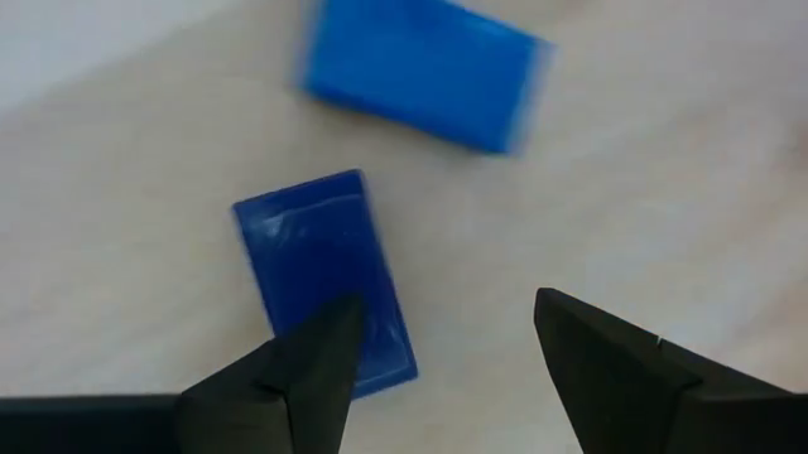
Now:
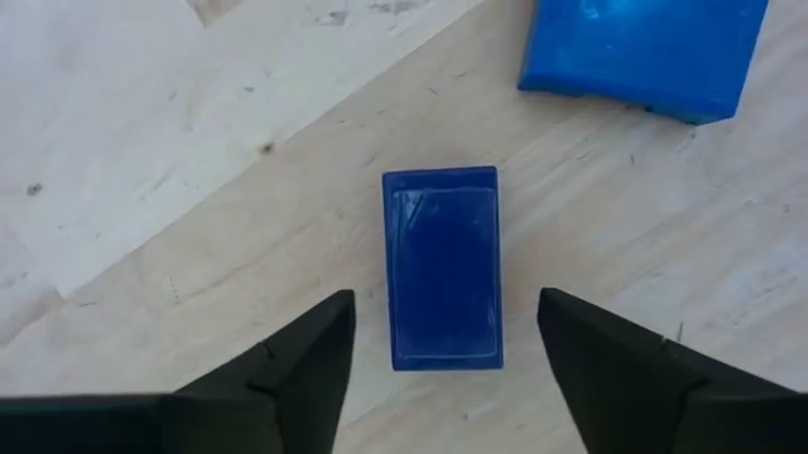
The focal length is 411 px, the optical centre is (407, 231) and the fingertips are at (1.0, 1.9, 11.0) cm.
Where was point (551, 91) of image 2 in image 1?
[340, 102]
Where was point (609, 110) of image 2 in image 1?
[400, 126]
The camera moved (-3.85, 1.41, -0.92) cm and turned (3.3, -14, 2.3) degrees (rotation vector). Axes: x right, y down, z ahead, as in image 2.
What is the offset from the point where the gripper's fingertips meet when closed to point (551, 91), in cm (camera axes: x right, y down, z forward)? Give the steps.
Same point in image 1: (340, 102)
Lens distortion: small
Corrected for the turn = (340, 102) rotated by (-3.3, 14, -2.3) degrees = (437, 130)
Shift in x = 437 - 551 = -114 px
Pixels from centre = 437 - 407 = 30 px
Depth = (focal length × move right - pixels from centre × move ahead) / shift = (411 × (-3.85) - 30 × (-0.92)) / (-114) = (-1582.35 - (-27.6)) / (-114) = -1554.75 / (-114) = 13.6 cm
Right of the camera = (x - centre x) × depth / focal length = (551 - 407) × 13.6 / 411 = 4.8 cm
Down from the camera = (y - centre y) × depth / focal length = (91 - 231) × 13.6 / 411 = -4.6 cm
From the fingertips = (right, down, depth) - fingertips = (4.8, -4.6, 13.6) - (1.0, 1.9, 11.0) = (3.8, -6.5, 2.6) cm
Between the fingers? no
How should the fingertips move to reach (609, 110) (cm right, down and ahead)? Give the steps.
Same point in image 1: (400, 126)
Lens distortion: small
Corrected for the turn = (400, 126) rotated by (-3.3, 14, -2.3) degrees = (498, 147)
Shift in x = 498 - 609 = -111 px
Pixels from centre = 498 - 407 = 91 px
Depth = (focal length × move right - pixels from centre × move ahead) / shift = (411 × (-3.85) - 91 × (-0.92)) / (-111) = (-1582.35 - (-83.72)) / (-111) = -1498.63 / (-111) = 13.5 cm
Right of the camera = (x - centre x) × depth / focal length = (609 - 407) × 13.5 / 411 = 6.6 cm
Down from the camera = (y - centre y) × depth / focal length = (110 - 231) × 13.5 / 411 = -4.0 cm
From the fingertips = (right, down, depth) - fingertips = (6.6, -4.0, 13.5) - (1.0, 1.9, 11.0) = (5.6, -5.9, 2.5) cm
Between the fingers? no
